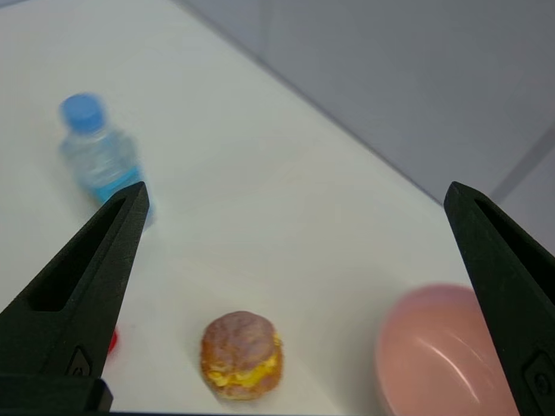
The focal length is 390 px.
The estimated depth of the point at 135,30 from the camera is 0.727 meters.
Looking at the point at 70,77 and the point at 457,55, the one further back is the point at 70,77.
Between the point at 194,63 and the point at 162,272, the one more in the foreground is the point at 162,272.
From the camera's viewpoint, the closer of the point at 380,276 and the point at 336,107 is the point at 380,276.
